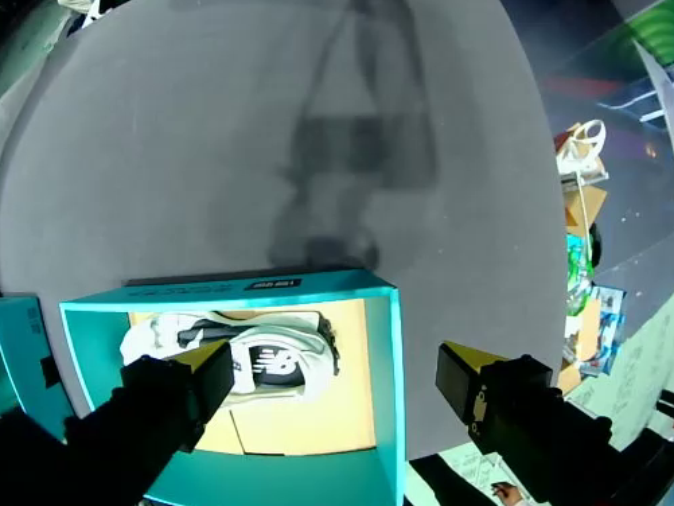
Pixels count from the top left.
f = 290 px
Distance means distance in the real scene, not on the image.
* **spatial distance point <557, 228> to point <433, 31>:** 0.40 m
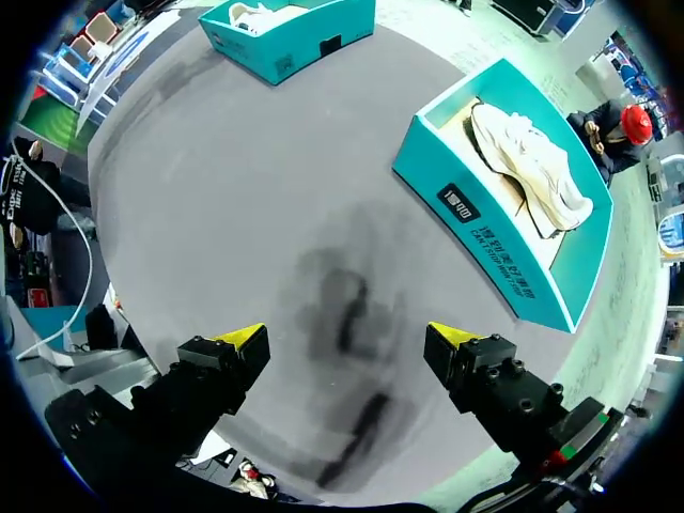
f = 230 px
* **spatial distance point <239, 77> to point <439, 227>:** 0.53 m
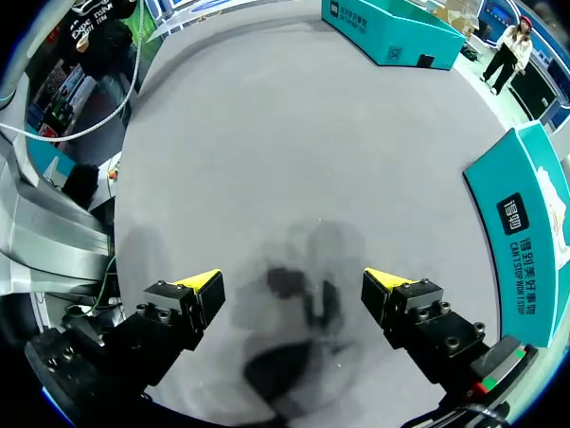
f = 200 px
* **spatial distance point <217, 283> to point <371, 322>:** 0.20 m
